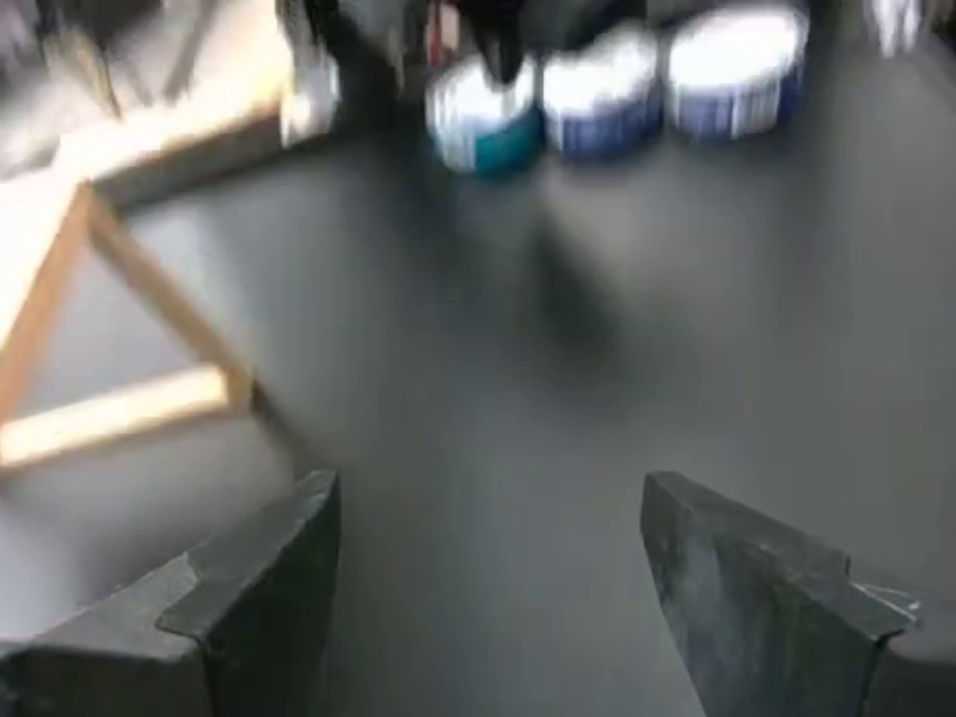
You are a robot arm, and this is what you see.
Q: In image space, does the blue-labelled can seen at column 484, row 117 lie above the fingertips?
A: yes
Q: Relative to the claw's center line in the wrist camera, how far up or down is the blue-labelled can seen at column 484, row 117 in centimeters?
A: 6.9 cm up
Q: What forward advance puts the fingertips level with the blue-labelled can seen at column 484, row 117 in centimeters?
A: around 42.6 cm
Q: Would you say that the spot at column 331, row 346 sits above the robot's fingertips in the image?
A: yes
